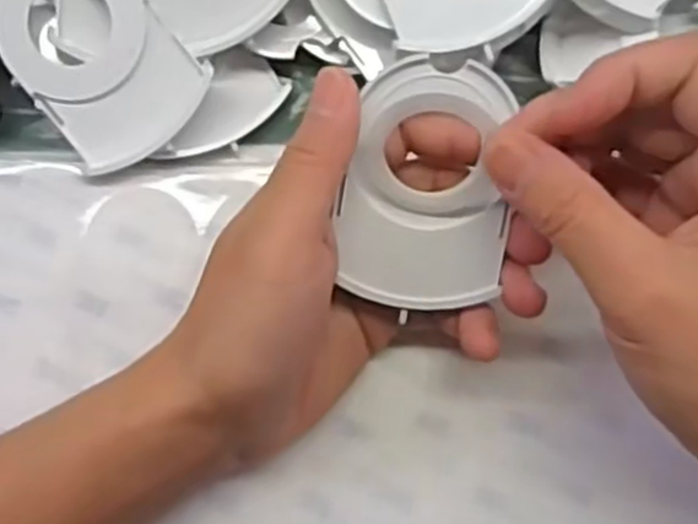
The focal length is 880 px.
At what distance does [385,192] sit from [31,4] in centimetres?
15.0

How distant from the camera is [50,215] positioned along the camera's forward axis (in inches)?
12.42

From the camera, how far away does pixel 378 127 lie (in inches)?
10.22

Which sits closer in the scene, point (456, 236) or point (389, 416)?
point (456, 236)

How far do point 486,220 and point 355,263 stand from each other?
4.3 centimetres

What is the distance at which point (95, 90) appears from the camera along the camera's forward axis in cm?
31.4

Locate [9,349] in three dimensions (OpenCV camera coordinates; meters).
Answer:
(-0.121, 0.031, 0.307)

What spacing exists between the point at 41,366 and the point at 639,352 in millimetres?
199

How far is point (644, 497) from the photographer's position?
0.30 metres

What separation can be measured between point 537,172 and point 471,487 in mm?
117

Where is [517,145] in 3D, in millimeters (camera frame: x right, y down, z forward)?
(47, -32, 247)

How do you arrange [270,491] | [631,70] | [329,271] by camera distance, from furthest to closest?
[270,491] > [329,271] > [631,70]

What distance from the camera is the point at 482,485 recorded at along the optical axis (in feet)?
0.99

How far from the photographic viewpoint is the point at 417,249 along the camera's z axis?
0.28 m

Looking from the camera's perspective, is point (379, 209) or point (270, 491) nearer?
point (379, 209)

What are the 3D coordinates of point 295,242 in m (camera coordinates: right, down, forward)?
(-0.015, -0.005, 0.244)

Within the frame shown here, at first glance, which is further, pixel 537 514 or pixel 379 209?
pixel 537 514

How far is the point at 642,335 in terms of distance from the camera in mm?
232

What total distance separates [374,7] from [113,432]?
0.17 metres

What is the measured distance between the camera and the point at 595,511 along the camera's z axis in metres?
0.30

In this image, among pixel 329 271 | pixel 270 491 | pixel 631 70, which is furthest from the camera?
pixel 270 491

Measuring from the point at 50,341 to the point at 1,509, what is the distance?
7.2 centimetres

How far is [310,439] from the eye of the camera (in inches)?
11.91
